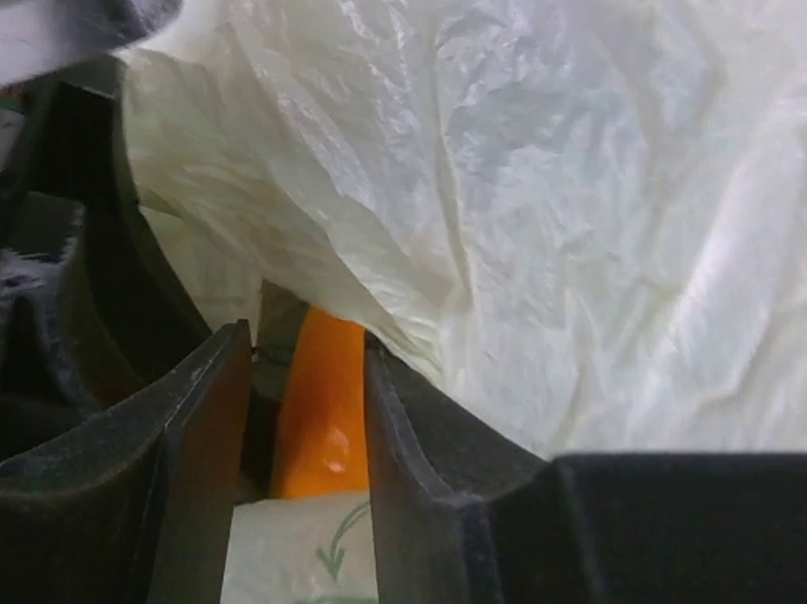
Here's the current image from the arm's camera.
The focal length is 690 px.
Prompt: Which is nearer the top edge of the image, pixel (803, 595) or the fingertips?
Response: The fingertips.

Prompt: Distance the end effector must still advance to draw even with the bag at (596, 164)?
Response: 0.052 m.

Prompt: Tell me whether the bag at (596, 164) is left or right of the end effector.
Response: Right.

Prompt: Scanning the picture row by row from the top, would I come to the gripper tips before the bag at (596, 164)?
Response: No.

